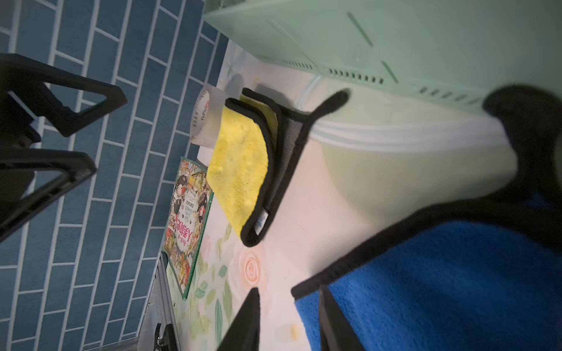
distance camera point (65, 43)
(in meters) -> Close to 0.336 m.
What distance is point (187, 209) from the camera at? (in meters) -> Estimated at 0.424 m.
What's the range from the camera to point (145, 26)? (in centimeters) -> I'd estimate 38.6 cm.
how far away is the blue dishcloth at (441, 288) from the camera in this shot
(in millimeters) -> It's about 87 mm away.
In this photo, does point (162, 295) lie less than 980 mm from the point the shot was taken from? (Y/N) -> Y
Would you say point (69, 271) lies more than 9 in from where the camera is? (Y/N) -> Y
